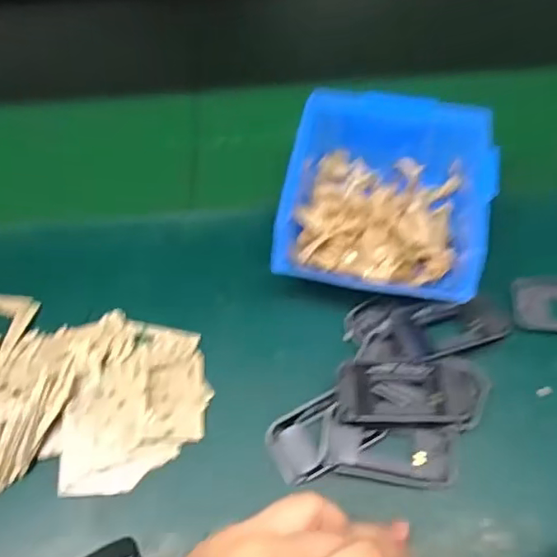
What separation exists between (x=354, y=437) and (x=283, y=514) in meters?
0.072

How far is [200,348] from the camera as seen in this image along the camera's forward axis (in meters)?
0.373

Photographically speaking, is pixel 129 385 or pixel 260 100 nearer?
pixel 129 385

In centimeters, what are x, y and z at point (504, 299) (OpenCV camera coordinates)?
(14.6, 1.4, 37.5)

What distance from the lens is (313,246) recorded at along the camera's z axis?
372 mm

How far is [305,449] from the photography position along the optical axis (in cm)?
33.9

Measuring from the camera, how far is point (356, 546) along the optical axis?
0.866ft

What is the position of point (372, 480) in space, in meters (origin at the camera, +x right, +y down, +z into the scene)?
(0.053, 0.114, 0.327)

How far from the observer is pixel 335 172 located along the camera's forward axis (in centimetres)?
43.2

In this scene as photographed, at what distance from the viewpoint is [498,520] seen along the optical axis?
0.322 metres

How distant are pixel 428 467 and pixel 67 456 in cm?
20.9

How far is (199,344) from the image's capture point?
37.4 centimetres

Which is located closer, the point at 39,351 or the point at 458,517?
the point at 458,517

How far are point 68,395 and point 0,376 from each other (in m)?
0.047

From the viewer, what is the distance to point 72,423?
1.122ft

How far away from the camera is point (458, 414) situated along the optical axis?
12.98 inches

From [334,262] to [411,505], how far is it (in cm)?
15.0

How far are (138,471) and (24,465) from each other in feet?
0.224

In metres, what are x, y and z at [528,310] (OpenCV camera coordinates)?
(0.161, 0.020, 0.374)

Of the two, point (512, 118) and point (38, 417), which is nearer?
point (38, 417)

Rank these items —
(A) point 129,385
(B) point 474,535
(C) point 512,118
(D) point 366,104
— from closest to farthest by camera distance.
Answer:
(B) point 474,535 < (A) point 129,385 < (D) point 366,104 < (C) point 512,118

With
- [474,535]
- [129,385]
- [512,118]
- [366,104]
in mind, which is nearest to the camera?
[474,535]

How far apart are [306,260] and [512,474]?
175 mm
